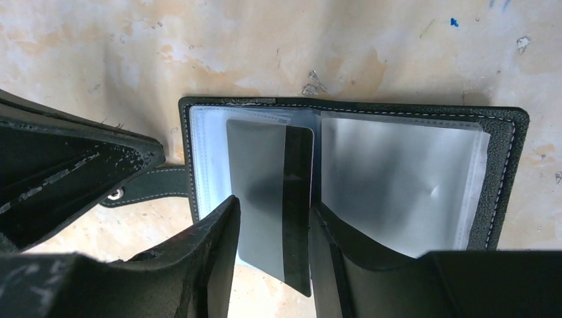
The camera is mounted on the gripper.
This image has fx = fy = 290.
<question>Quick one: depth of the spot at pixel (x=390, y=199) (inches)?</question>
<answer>5.1 in</answer>
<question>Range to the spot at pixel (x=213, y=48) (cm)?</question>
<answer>14.7 cm</answer>
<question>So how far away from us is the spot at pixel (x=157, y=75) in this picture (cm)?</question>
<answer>16.3 cm</answer>
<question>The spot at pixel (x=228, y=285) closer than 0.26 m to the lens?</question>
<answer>yep</answer>
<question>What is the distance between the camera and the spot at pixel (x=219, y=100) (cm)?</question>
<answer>15.4 cm</answer>
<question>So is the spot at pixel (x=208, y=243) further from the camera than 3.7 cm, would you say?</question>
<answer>yep</answer>
